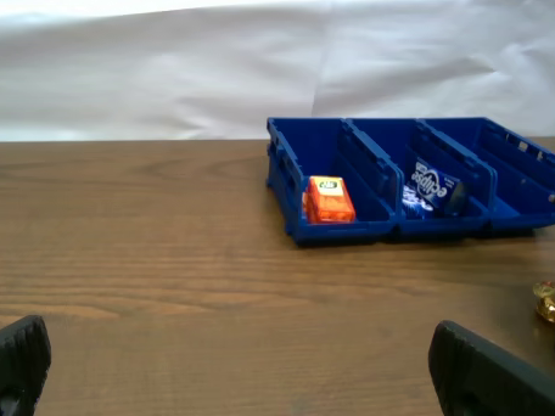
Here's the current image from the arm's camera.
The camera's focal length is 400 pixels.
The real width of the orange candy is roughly 2 inches.
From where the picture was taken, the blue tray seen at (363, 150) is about 17 inches away.
